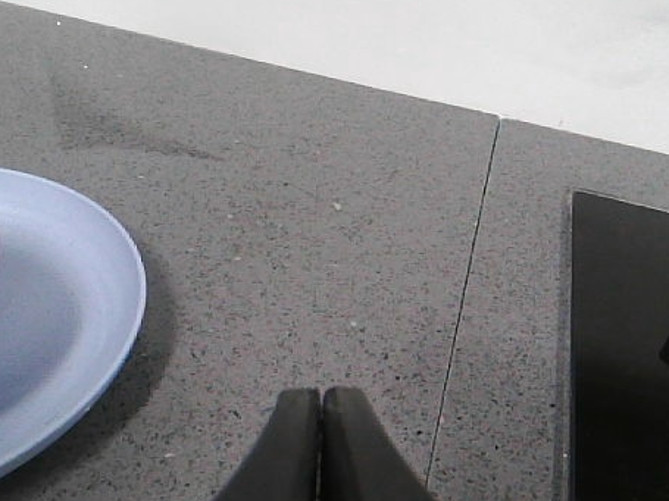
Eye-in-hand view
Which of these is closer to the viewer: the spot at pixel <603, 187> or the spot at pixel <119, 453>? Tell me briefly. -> The spot at pixel <119, 453> is closer to the camera.
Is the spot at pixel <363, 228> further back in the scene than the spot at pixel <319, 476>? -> yes
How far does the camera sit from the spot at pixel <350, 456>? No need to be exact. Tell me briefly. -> The depth is 93 millimetres.
